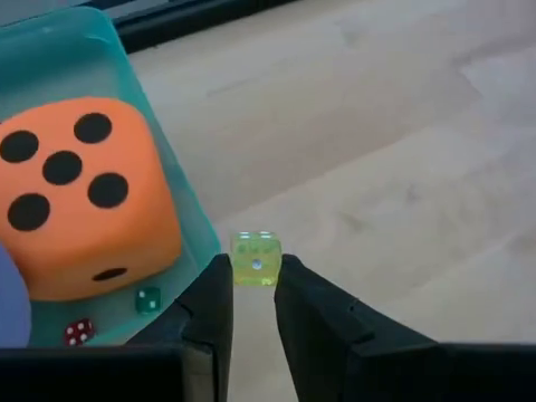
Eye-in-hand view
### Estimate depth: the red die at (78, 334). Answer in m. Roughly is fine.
roughly 0.20m

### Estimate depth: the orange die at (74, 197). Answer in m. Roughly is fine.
roughly 0.15m

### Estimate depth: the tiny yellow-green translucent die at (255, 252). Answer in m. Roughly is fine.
roughly 0.10m

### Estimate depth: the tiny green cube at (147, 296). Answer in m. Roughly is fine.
roughly 0.21m

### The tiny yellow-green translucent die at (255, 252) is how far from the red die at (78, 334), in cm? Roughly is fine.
roughly 15cm

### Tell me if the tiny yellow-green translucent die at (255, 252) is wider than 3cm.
no

